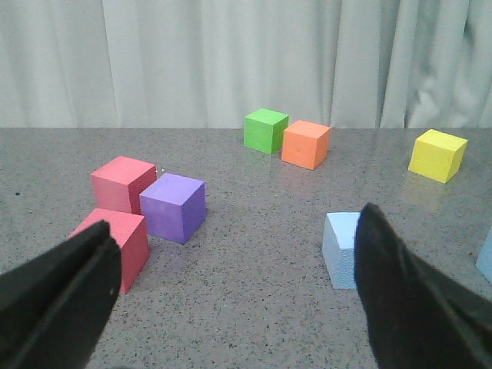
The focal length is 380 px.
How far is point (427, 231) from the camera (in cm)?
51.0
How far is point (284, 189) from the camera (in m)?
0.59
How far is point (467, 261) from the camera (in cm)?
46.0
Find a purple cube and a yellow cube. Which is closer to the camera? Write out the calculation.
Purple cube: at (173, 201), depth ≈ 45.3 cm
Yellow cube: at (438, 153), depth ≈ 60.7 cm
Comparison: 45.3 < 60.7
Answer: purple cube
